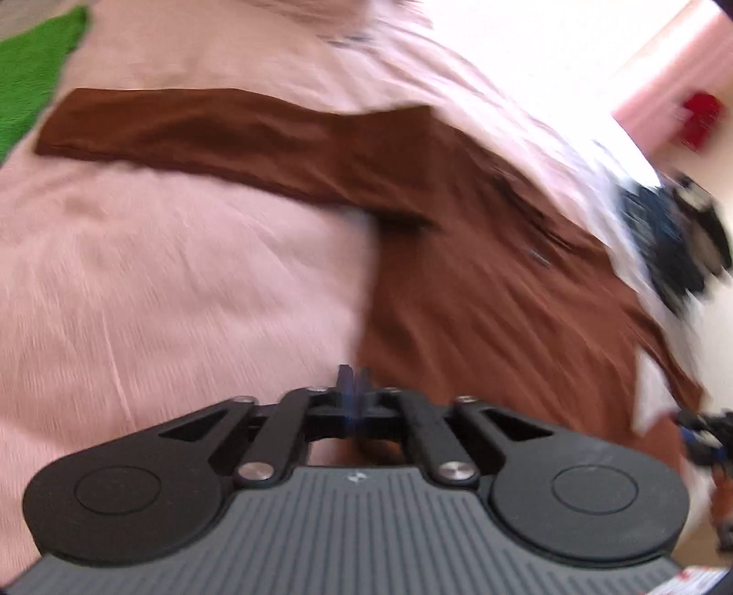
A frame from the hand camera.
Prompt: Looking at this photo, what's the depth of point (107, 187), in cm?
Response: 18.8 cm

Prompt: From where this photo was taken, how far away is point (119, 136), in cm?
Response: 19.8 cm

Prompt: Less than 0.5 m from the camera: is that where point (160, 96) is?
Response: Yes

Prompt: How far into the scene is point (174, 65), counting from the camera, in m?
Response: 0.256 m

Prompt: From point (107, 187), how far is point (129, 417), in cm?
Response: 16.0 cm

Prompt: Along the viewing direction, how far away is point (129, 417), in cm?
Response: 13.8 cm

